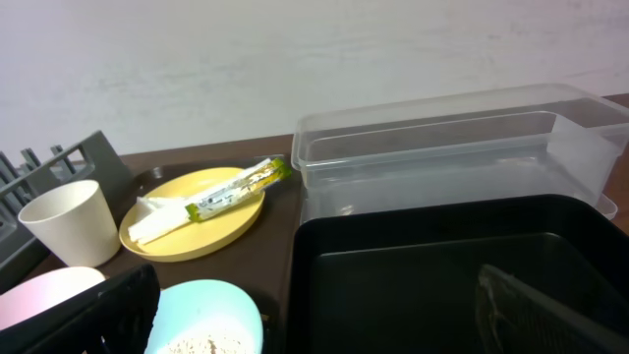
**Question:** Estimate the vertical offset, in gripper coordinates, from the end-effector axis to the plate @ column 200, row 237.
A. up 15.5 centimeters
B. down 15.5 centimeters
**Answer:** B. down 15.5 centimeters

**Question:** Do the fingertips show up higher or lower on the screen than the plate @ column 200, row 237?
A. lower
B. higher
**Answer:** A. lower

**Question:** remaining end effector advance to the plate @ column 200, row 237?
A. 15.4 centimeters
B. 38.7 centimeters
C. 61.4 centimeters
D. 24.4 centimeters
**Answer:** D. 24.4 centimeters

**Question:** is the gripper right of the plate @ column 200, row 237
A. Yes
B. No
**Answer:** A. Yes

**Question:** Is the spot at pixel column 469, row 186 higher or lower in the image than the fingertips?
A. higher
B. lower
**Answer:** A. higher

